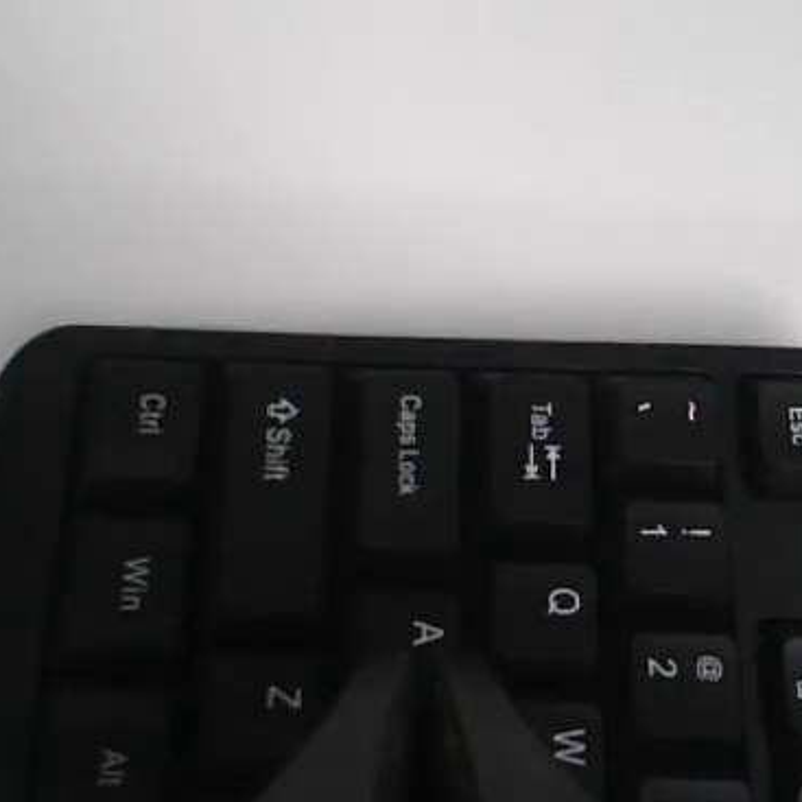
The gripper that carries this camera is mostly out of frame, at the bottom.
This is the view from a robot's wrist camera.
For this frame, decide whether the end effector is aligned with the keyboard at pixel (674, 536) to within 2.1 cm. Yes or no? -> no
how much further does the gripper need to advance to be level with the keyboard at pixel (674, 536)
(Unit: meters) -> Still 0.038 m.
